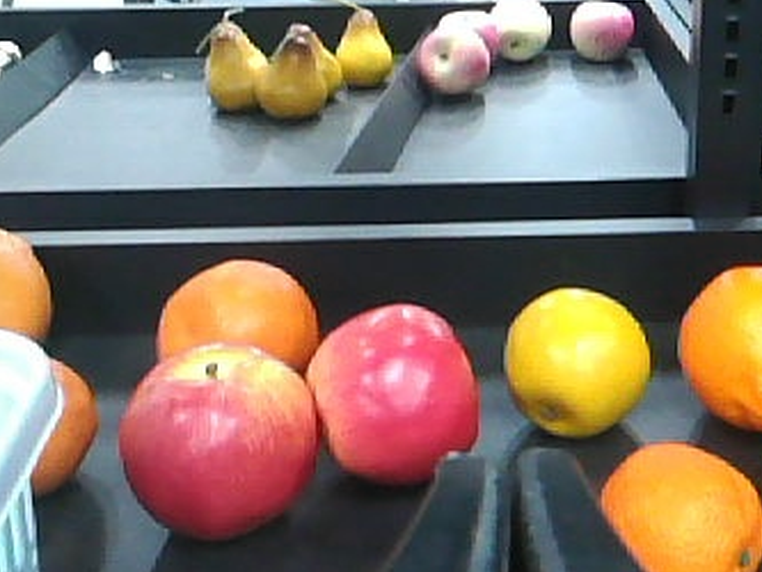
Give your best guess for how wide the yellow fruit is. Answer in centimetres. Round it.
about 8 centimetres
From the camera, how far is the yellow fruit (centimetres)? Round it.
about 62 centimetres
